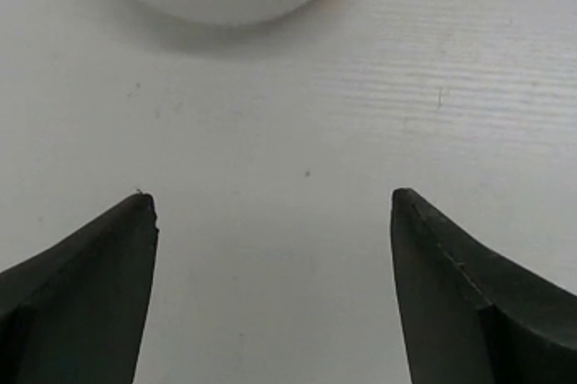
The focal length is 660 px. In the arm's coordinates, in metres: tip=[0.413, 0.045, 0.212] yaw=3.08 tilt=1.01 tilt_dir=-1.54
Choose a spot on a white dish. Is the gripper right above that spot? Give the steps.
White dish: pixel (258, 0)
Spot straight below the gripper: (343, 206)
Offset right in the picture ≈ -0.027 m
Offset up in the picture ≈ 0.085 m
Picture right, in the arm's axes = (cos(yaw), sin(yaw)) = (cos(3.08), sin(3.08)) = (-0.998, 0.062)
Picture up, in the arm's axes = (-sin(yaw), cos(yaw)) = (-0.062, -0.998)
Move = offset right · picture right + offset up · picture up = -0.027 · (-0.998, 0.062) + 0.085 · (-0.062, -0.998) = (0.022, -0.087) m
Target = tip + move = (0.413, 0.045) + (0.022, -0.087) = (0.435, -0.042) m
Distance to move = √(0.022² + (-0.087)²) = 0.090 m
Lined up (within 0.02 m)? 0.090 ≥ 0.02, so no
